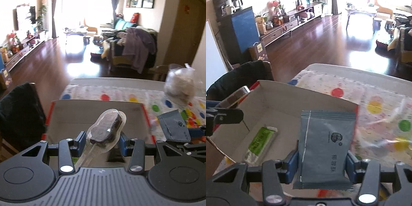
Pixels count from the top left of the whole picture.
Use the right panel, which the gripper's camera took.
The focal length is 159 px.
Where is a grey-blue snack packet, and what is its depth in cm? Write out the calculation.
Location: (327, 142)
Edge pixels: (298, 149), (348, 151)
Span in the image = √((348 − 298)² + (151 − 149)²) = 50 px
True span ≈ 4.3 cm
Distance from the camera = focal length × true span / span in the image = 159 × 4.3 / 50 = 13.7 cm
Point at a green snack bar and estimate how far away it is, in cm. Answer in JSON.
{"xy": [261, 142], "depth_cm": 37.4}
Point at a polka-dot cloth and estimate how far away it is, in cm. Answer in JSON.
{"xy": [399, 125], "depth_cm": 40.8}
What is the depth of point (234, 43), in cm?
178.8
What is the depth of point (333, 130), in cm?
13.4
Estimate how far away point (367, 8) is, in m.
2.84
